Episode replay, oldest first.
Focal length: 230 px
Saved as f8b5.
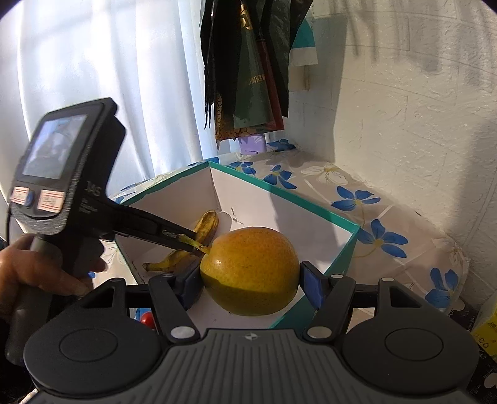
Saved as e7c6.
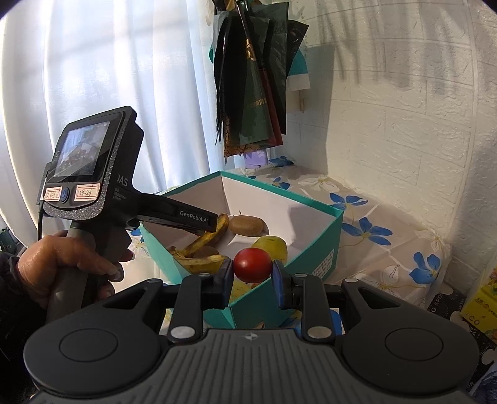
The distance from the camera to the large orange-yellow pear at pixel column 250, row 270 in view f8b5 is 10.5 centimetres.
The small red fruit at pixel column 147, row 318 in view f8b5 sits 25.2 centimetres from the camera.
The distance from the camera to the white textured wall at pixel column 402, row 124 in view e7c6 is 38.3 centimetres.
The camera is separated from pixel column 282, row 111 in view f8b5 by 42.0 centimetres.
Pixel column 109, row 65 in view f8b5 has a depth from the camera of 42.3 centimetres.
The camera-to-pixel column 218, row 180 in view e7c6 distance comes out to 49.5 centimetres.
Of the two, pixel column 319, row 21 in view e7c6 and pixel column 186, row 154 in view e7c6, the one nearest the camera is pixel column 319, row 21 in view e7c6.
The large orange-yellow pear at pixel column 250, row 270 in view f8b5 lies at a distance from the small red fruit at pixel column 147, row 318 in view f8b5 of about 22.8 centimetres.
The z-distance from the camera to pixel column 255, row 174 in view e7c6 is 72.6 centimetres.
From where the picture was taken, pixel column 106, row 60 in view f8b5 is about 41.2 centimetres away.
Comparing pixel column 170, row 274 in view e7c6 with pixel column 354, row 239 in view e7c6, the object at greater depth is pixel column 354, row 239 in view e7c6.
